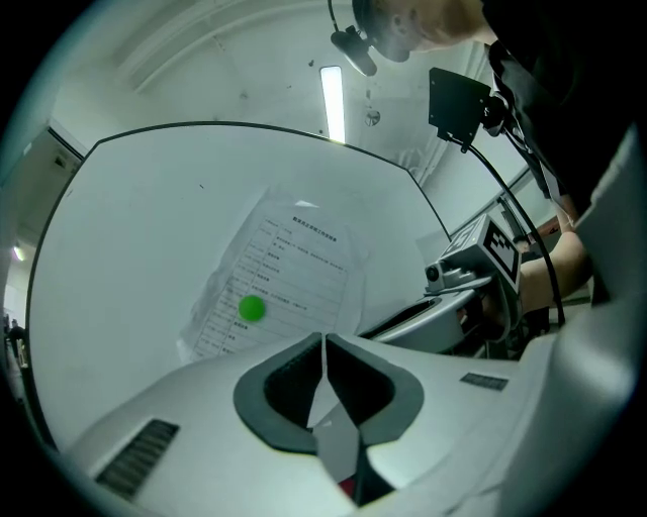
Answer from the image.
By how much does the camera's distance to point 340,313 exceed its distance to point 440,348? 0.121 metres
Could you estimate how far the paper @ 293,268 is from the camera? 0.208 metres
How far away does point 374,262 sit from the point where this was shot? 0.276 metres
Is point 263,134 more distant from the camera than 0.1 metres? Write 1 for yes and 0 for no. 1
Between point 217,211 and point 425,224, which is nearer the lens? point 217,211
